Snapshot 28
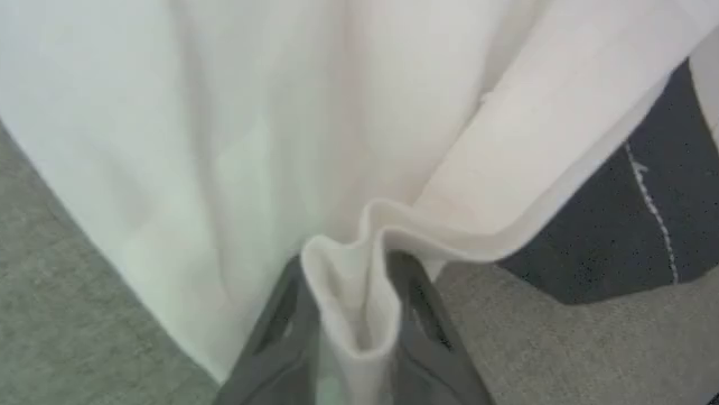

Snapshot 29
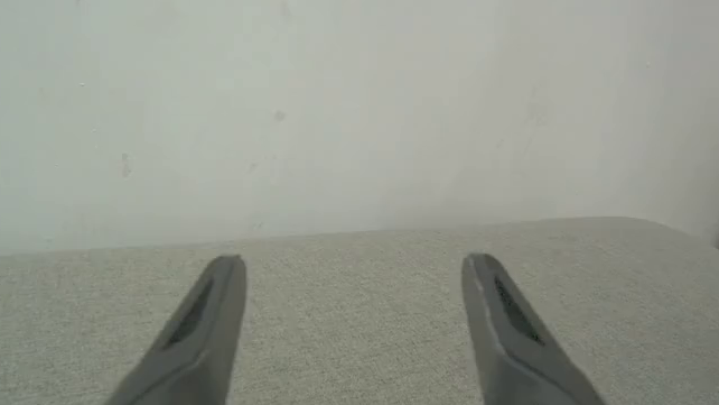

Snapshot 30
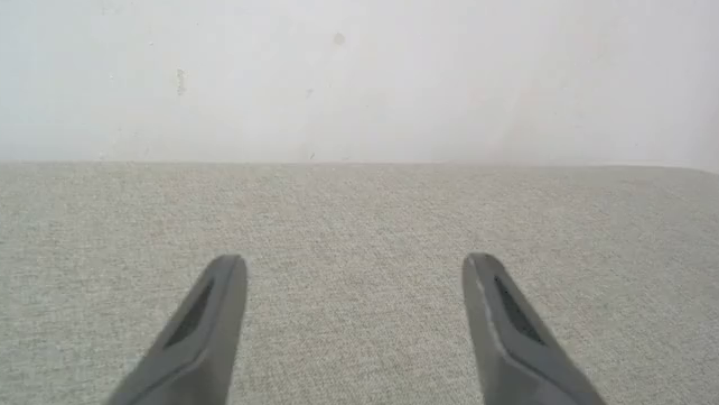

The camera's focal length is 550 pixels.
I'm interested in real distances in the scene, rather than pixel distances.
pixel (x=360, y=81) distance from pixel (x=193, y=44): 0.143 m.
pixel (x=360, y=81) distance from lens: 0.480 m.
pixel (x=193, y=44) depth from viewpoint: 0.409 m.
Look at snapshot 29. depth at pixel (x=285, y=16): 0.440 m.
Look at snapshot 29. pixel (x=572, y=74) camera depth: 0.614 m.
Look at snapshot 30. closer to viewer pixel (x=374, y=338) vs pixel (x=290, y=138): Pixel (x=374, y=338).
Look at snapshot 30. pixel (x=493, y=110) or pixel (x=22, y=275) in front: Pixel (x=22, y=275).
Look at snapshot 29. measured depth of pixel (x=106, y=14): 0.385 m.
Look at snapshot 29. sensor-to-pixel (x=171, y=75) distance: 0.426 m.
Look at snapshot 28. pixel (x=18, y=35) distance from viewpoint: 0.095 m.
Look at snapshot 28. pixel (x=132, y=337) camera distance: 0.102 m.
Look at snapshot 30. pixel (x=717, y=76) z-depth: 0.664 m.
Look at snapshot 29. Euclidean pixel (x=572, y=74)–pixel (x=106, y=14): 0.477 m.
